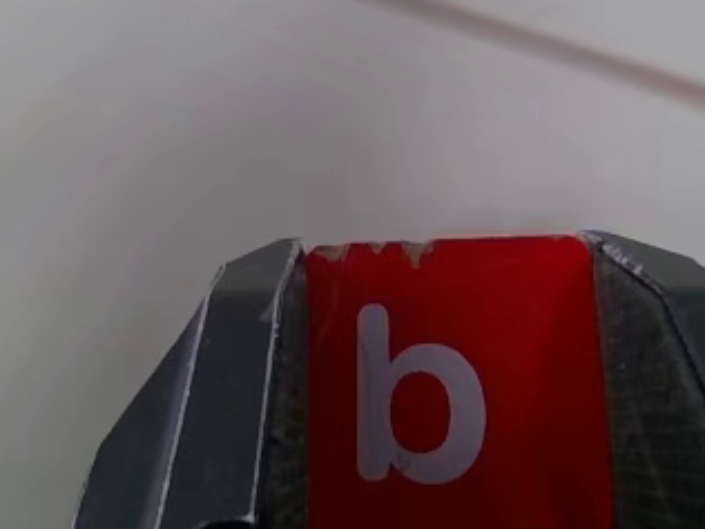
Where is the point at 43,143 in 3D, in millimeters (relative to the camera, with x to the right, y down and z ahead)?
(-46, -18, 127)

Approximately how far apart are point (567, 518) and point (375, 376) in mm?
24

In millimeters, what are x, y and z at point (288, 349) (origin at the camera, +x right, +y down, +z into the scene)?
(-6, 8, 82)

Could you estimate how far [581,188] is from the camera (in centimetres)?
12.3

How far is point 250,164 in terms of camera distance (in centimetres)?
12.5

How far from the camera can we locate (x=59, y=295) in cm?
11.5

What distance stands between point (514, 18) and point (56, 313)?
0.264 ft

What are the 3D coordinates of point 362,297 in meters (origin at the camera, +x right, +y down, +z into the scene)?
(0.001, 0.004, 0.099)

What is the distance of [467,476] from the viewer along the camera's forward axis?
0.09 m

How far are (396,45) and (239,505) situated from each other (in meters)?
0.09

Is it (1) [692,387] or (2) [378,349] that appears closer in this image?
(1) [692,387]

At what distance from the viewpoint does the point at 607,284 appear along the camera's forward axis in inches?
3.68

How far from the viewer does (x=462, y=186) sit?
12.3cm

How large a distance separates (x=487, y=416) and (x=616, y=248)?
0.074 ft

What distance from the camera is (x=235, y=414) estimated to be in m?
0.07

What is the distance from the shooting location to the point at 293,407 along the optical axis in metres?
0.08

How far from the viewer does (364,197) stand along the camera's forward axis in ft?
0.40

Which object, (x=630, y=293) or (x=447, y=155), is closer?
(x=630, y=293)

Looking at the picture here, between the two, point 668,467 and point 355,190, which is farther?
point 355,190

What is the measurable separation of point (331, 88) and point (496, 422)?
5.9 cm
